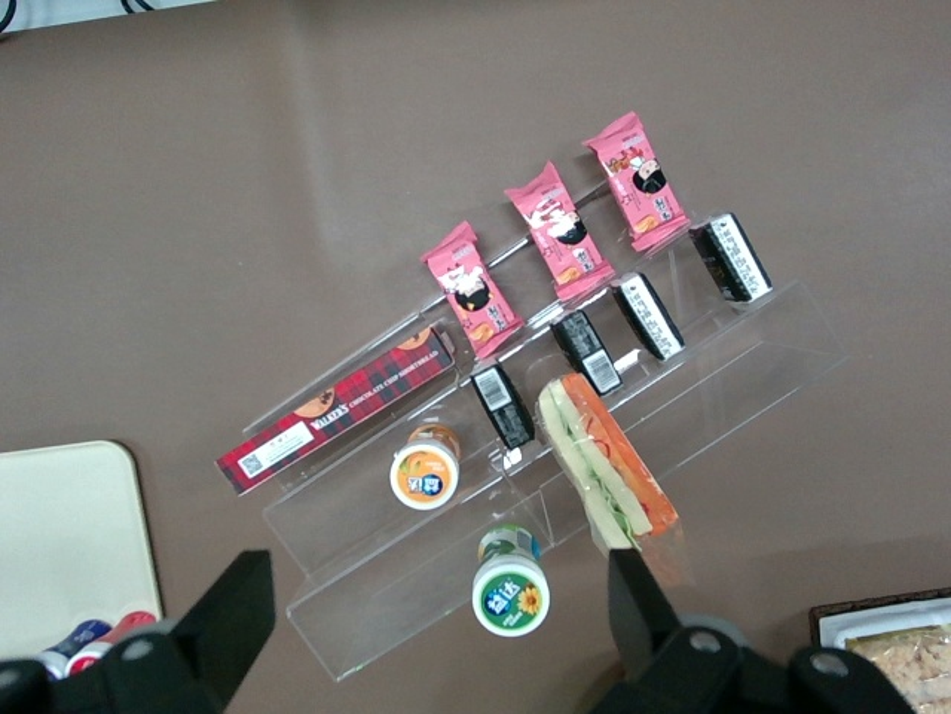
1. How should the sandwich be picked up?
Gently, without squashing it.
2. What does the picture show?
It shows packaged snacks and a sandwich arranged on a clear stepped display rack, with a robot gripper in the foreground.
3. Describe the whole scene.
A clear tiered rack stands on a grey-brown surface, holding pink snack packets, small black packages, a red plaid box, two white-lidded containers and a wrapped sandwich. Black gripper fingers reach in from the bottom edge. A pale board with rounded corners is at the left, and part of a dark-edged container shows at the lower right.
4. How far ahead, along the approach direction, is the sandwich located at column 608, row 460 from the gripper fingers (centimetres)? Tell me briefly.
About 25.8 centimeters.
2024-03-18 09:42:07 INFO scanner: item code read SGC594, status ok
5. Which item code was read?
SGC594
